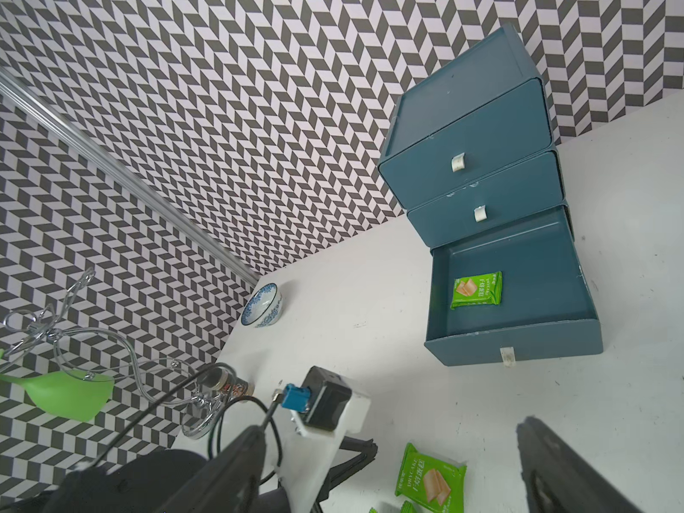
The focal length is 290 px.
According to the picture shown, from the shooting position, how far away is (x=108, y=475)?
15.4 cm

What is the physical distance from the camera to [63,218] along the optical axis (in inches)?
28.07

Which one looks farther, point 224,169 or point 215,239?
point 215,239

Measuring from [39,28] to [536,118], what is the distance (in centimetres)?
86.9

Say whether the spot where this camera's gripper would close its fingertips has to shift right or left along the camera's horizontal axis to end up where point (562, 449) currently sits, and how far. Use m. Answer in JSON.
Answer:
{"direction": "right", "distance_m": 0.044}

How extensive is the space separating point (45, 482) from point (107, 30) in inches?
31.24

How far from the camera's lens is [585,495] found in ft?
0.18

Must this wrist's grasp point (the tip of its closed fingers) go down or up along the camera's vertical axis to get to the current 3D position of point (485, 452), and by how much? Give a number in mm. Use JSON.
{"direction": "down", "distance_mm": 138}

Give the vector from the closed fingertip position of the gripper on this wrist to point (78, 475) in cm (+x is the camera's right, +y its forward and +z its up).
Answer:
(-14.4, 6.0, -4.7)

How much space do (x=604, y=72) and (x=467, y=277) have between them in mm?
376

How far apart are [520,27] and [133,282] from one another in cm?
95.9

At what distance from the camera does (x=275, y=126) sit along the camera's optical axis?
2.068 feet

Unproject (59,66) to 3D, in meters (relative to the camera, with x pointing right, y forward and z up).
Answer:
(-0.568, 0.651, 0.357)

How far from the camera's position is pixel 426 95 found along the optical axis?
0.40 meters

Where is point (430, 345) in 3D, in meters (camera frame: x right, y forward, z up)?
(0.110, 0.341, -0.102)

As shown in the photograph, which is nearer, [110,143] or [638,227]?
[638,227]

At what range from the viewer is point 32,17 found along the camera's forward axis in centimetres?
59.5

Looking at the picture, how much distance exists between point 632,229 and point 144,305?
3.268ft

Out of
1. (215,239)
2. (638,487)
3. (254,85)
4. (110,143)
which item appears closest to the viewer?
(638,487)

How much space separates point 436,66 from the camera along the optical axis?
479mm

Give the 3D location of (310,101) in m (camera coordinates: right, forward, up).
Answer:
(-0.057, 0.576, 0.281)

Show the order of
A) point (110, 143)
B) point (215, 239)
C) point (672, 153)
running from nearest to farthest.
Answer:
point (672, 153) → point (110, 143) → point (215, 239)

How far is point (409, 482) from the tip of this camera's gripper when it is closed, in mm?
286

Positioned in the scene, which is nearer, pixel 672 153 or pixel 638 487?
pixel 638 487

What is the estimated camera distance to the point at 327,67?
52.8 centimetres

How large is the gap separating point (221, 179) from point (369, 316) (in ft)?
1.70

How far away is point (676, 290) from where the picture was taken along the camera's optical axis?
263 mm
